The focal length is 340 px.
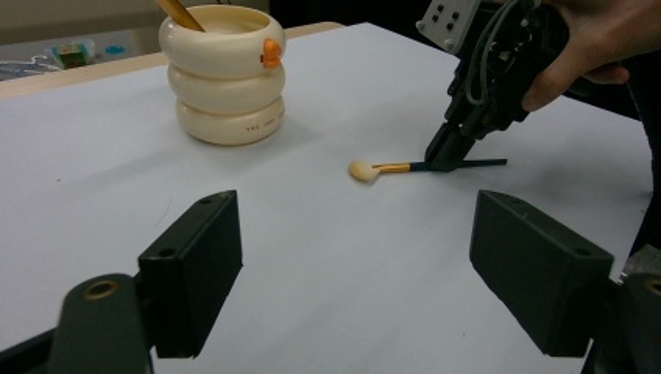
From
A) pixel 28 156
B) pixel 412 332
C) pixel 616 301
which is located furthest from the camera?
pixel 28 156

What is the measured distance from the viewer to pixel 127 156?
289mm

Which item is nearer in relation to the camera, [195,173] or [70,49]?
[195,173]

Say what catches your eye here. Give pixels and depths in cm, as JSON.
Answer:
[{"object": "brush", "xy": [406, 167], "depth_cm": 31.0}]

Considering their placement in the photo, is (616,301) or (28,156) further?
(28,156)

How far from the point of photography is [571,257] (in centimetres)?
6.6

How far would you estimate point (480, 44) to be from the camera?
0.765 feet

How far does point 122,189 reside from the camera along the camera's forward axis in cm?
25.9

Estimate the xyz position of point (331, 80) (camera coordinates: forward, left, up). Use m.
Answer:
(0.447, -0.001, 0.142)

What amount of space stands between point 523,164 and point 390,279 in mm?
215

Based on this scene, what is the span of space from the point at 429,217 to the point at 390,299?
0.284 feet

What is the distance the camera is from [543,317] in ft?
0.24

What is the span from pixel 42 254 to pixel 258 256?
0.432 feet

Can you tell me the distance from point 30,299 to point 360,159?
0.25 metres

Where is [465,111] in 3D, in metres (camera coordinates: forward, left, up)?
(0.289, -0.116, 0.065)

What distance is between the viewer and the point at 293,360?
0.18 meters

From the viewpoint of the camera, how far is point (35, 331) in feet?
0.57

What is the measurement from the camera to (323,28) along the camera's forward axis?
0.66m
